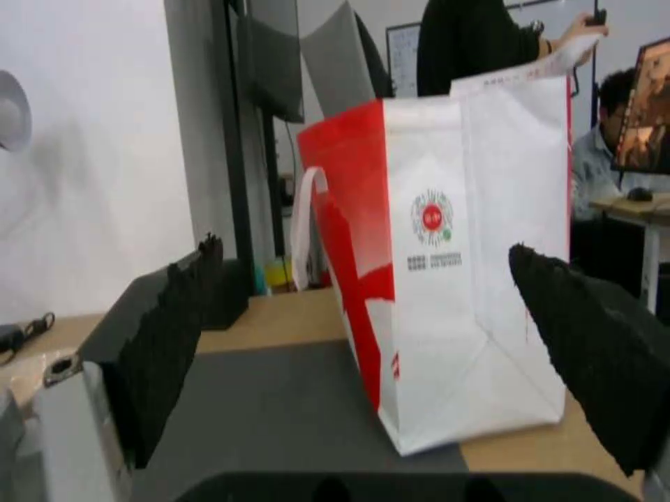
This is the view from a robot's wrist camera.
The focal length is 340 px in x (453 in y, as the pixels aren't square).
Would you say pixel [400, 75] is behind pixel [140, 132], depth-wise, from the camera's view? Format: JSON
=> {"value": true}
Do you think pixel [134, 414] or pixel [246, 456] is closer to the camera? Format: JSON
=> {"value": "pixel [134, 414]"}
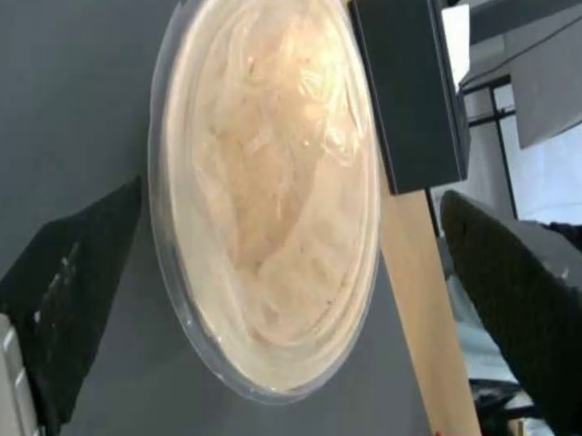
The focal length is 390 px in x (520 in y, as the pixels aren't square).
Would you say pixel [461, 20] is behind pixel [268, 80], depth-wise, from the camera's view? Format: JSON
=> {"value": true}
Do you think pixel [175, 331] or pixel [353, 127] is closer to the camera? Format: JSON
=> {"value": "pixel [175, 331]"}
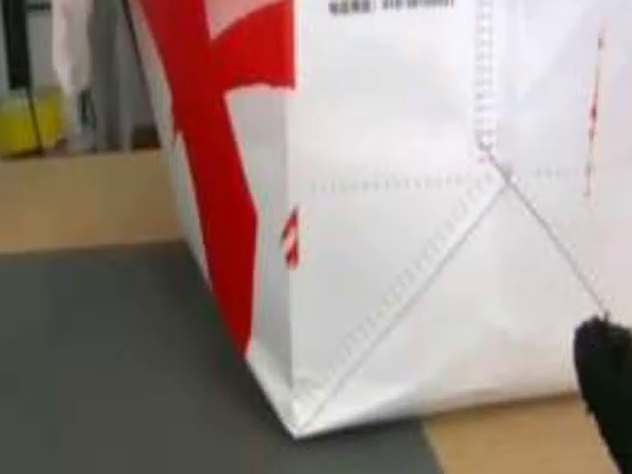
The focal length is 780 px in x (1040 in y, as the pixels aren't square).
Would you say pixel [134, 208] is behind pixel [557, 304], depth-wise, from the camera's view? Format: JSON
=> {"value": true}
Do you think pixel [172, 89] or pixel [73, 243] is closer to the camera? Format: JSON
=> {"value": "pixel [172, 89]"}
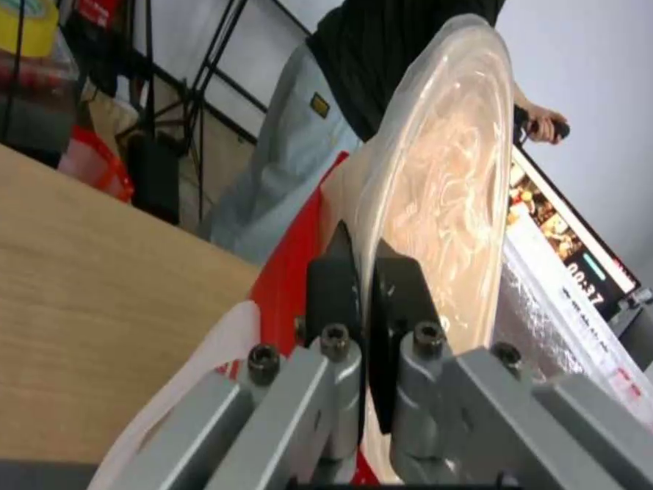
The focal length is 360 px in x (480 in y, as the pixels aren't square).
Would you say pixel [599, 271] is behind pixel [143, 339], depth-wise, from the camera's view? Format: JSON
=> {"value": true}
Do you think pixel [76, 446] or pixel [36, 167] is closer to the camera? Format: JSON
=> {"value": "pixel [76, 446]"}
